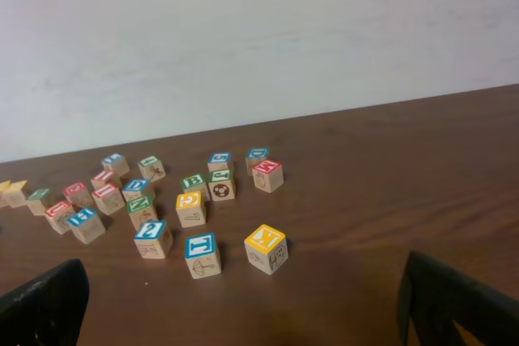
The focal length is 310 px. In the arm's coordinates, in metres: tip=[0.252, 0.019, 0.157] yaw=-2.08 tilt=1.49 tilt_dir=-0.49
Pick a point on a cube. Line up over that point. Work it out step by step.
Cube: pixel (152, 236)
Where the gripper would land: below the picture
Error right in the picture ≈ -0.120 m
Error up in the picture ≈ 0.187 m
Picture right, in the arm's axes = (cos(yaw), sin(yaw)) = (cos(-2.08), sin(-2.08)) = (-0.487, -0.873)
Picture up, in the arm's axes = (-sin(yaw), cos(yaw)) = (0.873, -0.487)
Move = error right * picture right + error up * picture up = -0.120 * (-0.487, -0.873) + 0.187 * (0.873, -0.487) = (0.222, 0.014) m
New position = tip + move = (0.252, 0.019) + (0.222, 0.014) = (0.474, 0.033) m
Length of the move = sqrt(0.222^2 + 0.014^2) = 0.222 m
Lined up to begin with (within 0.02 m)? 0.222 >= 0.02, so no
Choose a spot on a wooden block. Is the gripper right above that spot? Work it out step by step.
Wooden block: pixel (265, 241)
Where the gripper would land: below the picture
Error right in the picture ≈ -0.001 m
Error up in the picture ≈ 0.159 m
Picture right, in the arm's axes = (cos(yaw), sin(yaw)) = (cos(-2.08), sin(-2.08)) = (-0.487, -0.873)
Picture up, in the arm's axes = (-sin(yaw), cos(yaw)) = (0.873, -0.487)
Move = error right * picture right + error up * picture up = -0.001 * (-0.487, -0.873) + 0.159 * (0.873, -0.487) = (0.139, -0.077) m
New position = tip + move = (0.252, 0.019) + (0.139, -0.077) = (0.391, -0.058) m
Length of the move = sqrt(0.139^2 + (-0.077)^2) = 0.159 m
Lined up (within 0.02 m)? 0.159 >= 0.02, so no
